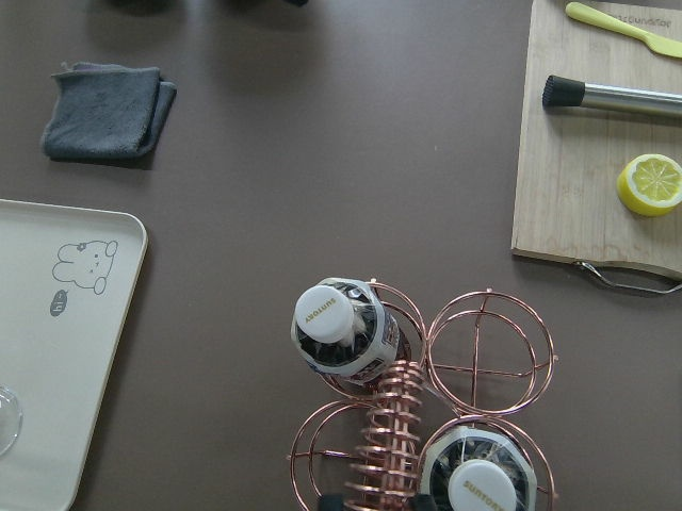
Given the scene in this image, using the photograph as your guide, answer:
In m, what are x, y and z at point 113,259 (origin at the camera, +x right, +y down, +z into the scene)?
(-0.241, 0.001, 0.524)

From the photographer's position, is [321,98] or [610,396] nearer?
[610,396]

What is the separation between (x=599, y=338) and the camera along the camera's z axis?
470mm

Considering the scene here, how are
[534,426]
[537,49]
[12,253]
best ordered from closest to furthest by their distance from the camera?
[534,426], [12,253], [537,49]

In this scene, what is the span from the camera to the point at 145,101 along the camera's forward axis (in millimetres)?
578

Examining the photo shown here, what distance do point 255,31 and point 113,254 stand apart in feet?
1.063

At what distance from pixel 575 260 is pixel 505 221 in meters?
0.077

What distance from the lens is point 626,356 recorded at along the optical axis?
463mm

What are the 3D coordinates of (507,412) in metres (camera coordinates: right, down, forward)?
(0.146, 0.136, 0.436)

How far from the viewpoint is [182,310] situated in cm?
50.2

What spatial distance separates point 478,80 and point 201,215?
35.1cm

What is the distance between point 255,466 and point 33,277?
308mm

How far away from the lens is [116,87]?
58.7cm

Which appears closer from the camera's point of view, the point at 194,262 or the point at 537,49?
the point at 194,262

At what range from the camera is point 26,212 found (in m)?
0.548

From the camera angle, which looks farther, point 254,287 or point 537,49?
point 537,49

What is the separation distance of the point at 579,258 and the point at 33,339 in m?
0.548

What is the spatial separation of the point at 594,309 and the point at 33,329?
558 millimetres

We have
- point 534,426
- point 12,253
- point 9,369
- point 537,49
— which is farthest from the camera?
point 537,49

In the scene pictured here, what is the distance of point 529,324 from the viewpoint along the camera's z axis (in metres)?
0.478

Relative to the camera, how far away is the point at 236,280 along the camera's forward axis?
50.9 cm

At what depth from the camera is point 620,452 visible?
1.428ft

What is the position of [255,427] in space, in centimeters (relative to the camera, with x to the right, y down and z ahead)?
(-8.0, 15.7, 46.0)
